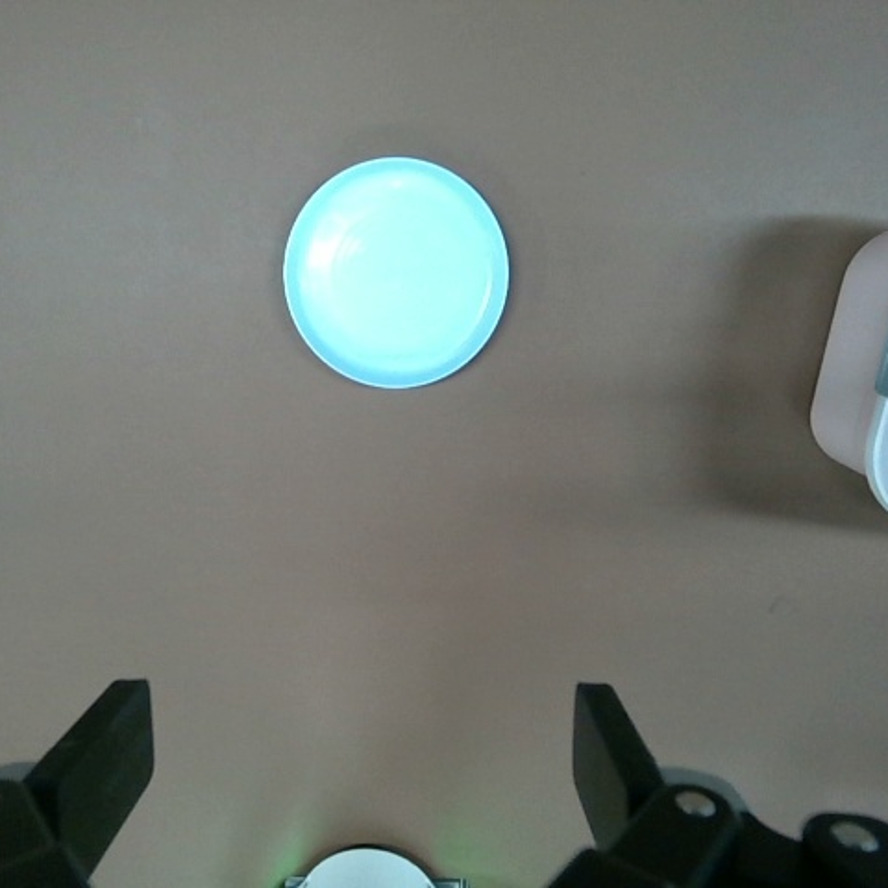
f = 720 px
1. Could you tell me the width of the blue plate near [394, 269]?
About 18.5 centimetres.
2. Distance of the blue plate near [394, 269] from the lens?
59.7 centimetres.
